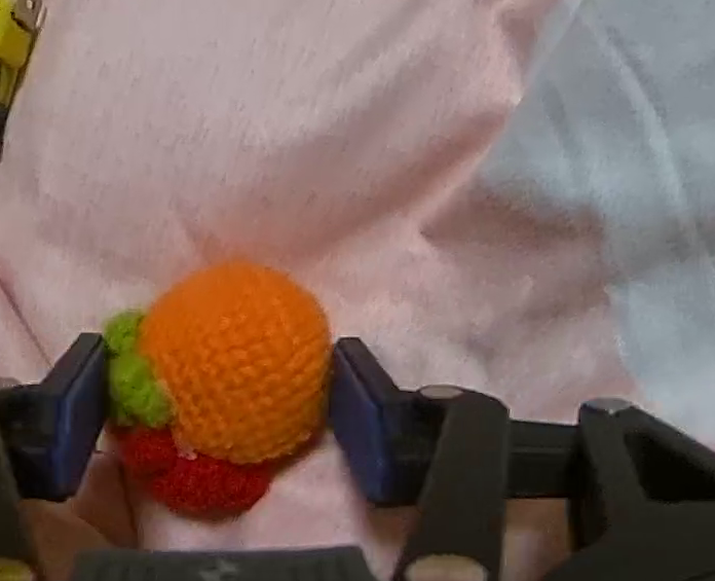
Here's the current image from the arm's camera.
the crocheted orange toy @ (x=235, y=373) ↔ point (x=101, y=370) distance - 2.4 cm
